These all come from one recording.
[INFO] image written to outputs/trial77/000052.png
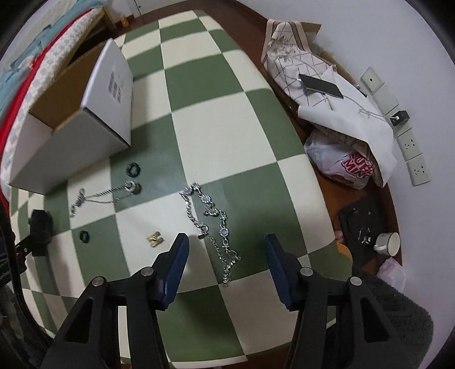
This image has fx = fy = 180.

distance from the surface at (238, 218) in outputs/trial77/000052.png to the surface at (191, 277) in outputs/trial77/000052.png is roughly 6.0 cm
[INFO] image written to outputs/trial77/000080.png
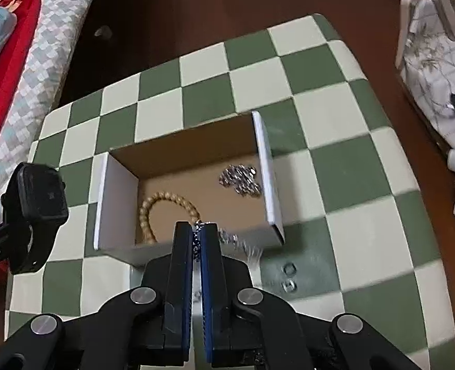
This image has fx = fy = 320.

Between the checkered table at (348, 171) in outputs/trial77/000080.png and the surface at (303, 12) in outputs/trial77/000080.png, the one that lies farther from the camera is the surface at (303, 12) in outputs/trial77/000080.png.
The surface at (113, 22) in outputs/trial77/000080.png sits 149.3 cm from the camera.
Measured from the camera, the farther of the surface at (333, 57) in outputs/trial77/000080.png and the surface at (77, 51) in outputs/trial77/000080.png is the surface at (77, 51) in outputs/trial77/000080.png.
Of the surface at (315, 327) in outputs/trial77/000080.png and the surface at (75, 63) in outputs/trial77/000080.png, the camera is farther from the surface at (75, 63) in outputs/trial77/000080.png.
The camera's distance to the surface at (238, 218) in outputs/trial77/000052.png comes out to 13.2 cm.
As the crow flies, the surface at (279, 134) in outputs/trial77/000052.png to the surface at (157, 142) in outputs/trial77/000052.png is 11.0 cm.
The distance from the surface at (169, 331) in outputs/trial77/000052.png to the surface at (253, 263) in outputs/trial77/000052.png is 10.2 cm.
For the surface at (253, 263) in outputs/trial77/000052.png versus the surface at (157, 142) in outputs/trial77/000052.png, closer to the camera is the surface at (253, 263) in outputs/trial77/000052.png.
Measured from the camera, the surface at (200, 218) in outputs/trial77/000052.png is 13.3 cm away.
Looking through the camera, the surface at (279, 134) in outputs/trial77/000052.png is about 14.3 cm away.
